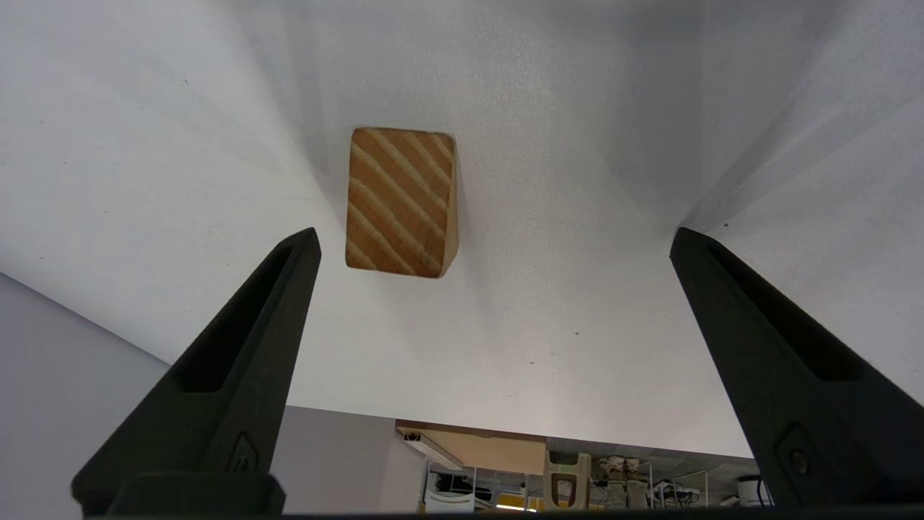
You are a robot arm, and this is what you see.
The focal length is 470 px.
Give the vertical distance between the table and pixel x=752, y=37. 0.000 meters
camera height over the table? 0.085 meters
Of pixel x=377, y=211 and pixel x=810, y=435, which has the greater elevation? pixel x=810, y=435
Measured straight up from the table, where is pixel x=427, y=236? 0.019 meters
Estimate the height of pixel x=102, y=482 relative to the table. 0.084 meters
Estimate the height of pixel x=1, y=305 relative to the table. 0.017 meters
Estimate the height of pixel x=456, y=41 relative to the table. 0.000 meters
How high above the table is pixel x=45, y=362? 0.033 meters
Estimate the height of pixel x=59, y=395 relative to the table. 0.045 meters
